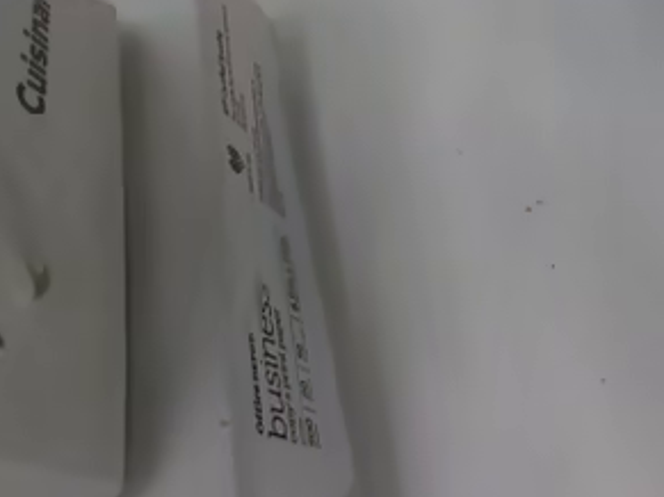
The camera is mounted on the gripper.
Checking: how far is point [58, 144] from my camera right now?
The distance from the camera to point [58, 144] is 0.167 metres.
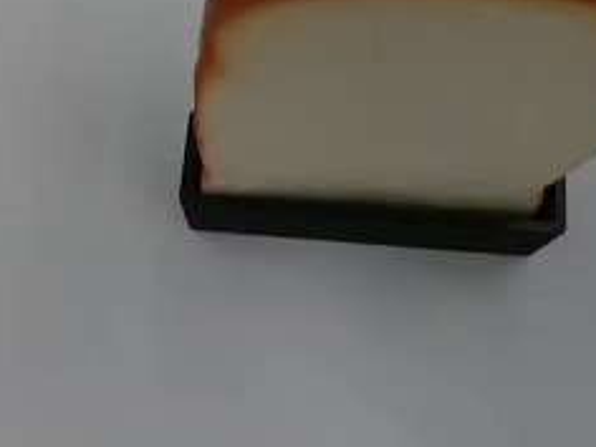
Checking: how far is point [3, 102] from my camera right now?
The distance from the camera to point [3, 102] is 0.392 metres.
